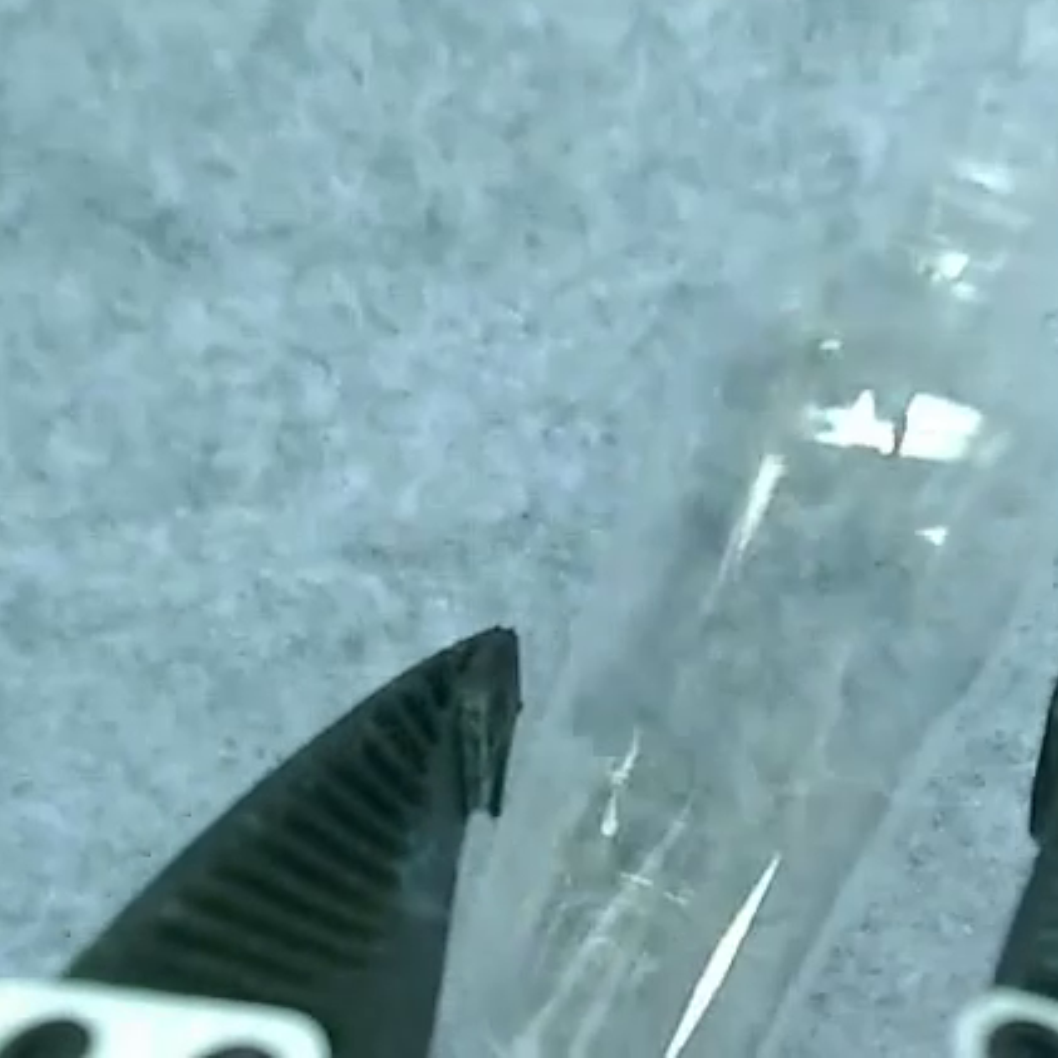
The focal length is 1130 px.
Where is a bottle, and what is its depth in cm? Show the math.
Location: (853, 544)
Edge pixels: (646, 535), (952, 709)
Size in the image = sqrt((952 - 646)^2 + (709 - 535)^2) = 352 px
Real size ≈ 4.7 cm
Distance = focal length * real size / size in the image = 1130 * 4.7 / 352 = 15.1 cm
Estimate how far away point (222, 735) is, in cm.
15.3
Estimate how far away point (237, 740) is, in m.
0.153
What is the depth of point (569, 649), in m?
0.146
